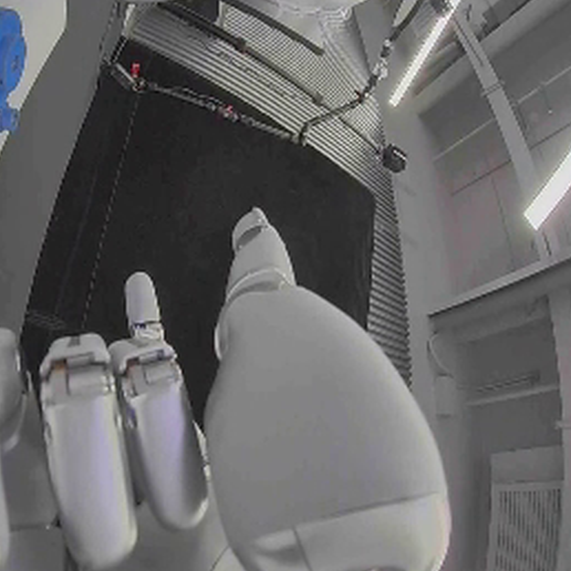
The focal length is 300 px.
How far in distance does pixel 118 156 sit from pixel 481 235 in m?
2.765

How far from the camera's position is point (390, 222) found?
185.7 cm

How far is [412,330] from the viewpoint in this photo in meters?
1.860

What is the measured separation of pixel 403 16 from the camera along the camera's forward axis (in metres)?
0.769

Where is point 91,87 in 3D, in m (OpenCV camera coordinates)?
(-0.397, -0.350, 0.498)

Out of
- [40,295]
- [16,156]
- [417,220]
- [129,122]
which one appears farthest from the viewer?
[417,220]

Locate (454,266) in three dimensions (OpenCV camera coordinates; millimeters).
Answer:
(1549, -146, 2539)

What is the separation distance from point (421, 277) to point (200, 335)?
175.0 cm

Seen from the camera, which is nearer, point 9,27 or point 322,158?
point 9,27

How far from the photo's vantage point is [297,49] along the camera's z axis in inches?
67.36

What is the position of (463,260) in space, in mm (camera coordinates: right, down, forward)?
(1612, -192, 2486)

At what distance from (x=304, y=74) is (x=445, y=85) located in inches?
85.24

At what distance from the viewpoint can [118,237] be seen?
80.2cm

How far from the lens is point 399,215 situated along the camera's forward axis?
212.8 centimetres

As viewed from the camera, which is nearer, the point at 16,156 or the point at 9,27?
the point at 9,27

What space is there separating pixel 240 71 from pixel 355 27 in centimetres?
181.3

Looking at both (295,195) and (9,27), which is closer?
(9,27)

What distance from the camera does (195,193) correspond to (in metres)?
0.954

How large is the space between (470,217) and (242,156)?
2.382m

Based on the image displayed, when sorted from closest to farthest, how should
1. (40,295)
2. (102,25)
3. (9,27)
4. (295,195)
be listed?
1. (9,27)
2. (102,25)
3. (40,295)
4. (295,195)

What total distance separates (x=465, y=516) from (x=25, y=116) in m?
2.745

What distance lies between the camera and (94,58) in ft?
1.458

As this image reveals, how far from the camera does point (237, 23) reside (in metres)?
1.405
